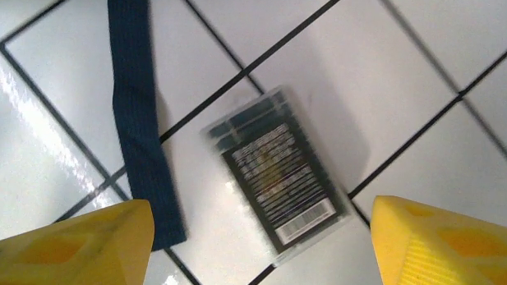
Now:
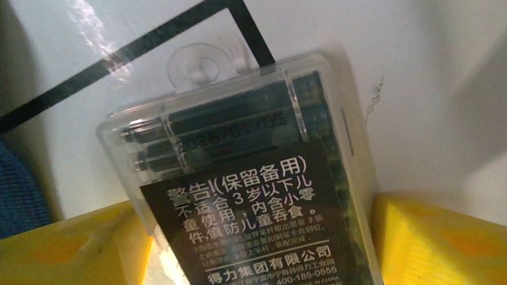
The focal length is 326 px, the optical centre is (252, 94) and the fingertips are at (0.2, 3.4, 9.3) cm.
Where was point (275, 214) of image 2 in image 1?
[280, 155]
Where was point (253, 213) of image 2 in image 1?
[270, 156]
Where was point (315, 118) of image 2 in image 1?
[286, 109]
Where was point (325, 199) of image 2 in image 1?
[300, 142]
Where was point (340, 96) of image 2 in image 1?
[294, 100]
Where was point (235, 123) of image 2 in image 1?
[255, 119]
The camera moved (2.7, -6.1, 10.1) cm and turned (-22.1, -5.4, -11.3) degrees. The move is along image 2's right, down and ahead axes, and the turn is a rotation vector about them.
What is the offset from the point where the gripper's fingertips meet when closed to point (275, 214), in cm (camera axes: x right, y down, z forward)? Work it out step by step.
Same point in image 1: (280, 155)
Lens distortion: small
Without the rotation = (280, 155) rotated by (22.1, 5.4, 11.3) degrees = (311, 36)
Disparity in y = 36 − 214 = -178 px
Pixels from centre = 36 − 94 = -58 px
Depth = (focal length × move down − pixels from centre × move ahead) / disparity = (326 × (-6.1) − (-58) × 10.1) / (-178) = (-1988.6 − (-585.8)) / (-178) = -1402.8 / (-178) = 7.9 cm
Right of the camera = (x − centre x) × depth / focal length = (275 − 252) × 7.9 / 326 = 0.6 cm
Down from the camera = (y − centre y) × depth / focal length = (214 − 94) × 7.9 / 326 = 2.9 cm
Offset = (right, down, depth) − fingertips = (0.6, 2.9, 7.9) − (0.2, 3.4, 9.3) = (0.4, -0.5, -1.4) cm
Would the fingertips close on that exact spot? maybe
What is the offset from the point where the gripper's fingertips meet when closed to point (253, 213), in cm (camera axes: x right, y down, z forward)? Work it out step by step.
Same point in image 1: (270, 156)
Lens distortion: small
Without the rotation = (270, 156) rotated by (22.1, 5.4, 11.3) degrees = (301, 35)
Disparity in y = 35 − 213 = -178 px
Pixels from centre = 35 − 94 = -59 px
Depth = (focal length × move down − pixels from centre × move ahead) / disparity = (326 × (-6.1) − (-59) × 10.1) / (-178) = (-1988.6 − (-595.9)) / (-178) = -1392.7 / (-178) = 7.8 cm
Right of the camera = (x − centre x) × depth / focal length = (253 − 252) × 7.8 / 326 = 0.0 cm
Down from the camera = (y − centre y) × depth / focal length = (213 − 94) × 7.8 / 326 = 2.8 cm
Offset = (right, down, depth) − fingertips = (0.0, 2.8, 7.8) − (0.2, 3.4, 9.3) = (-0.2, -0.6, -1.5) cm
Would the fingertips close on that exact spot? maybe
